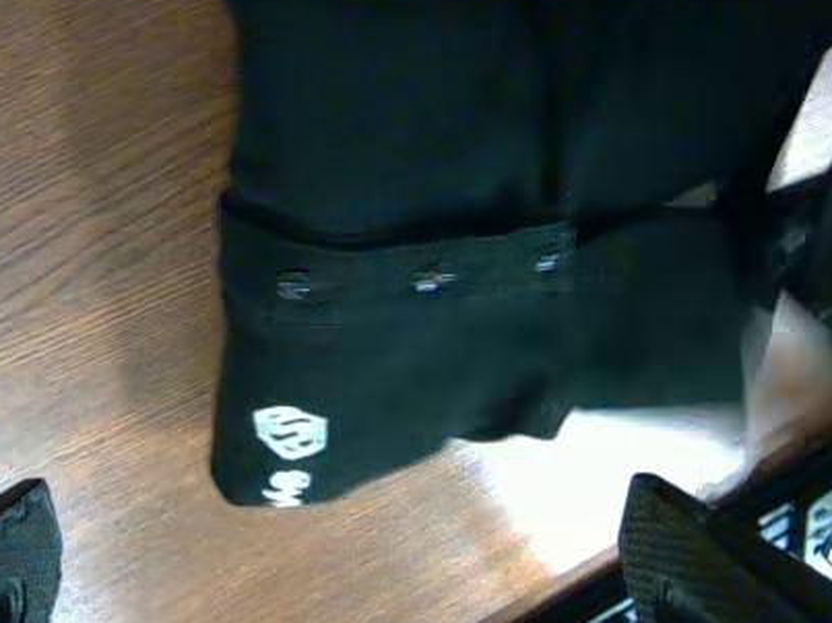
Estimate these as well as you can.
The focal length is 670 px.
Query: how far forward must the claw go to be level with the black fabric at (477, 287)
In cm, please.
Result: 12.2
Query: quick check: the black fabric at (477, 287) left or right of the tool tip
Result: right
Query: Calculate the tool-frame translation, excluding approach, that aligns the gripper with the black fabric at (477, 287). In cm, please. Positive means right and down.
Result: (4.3, 2.7)
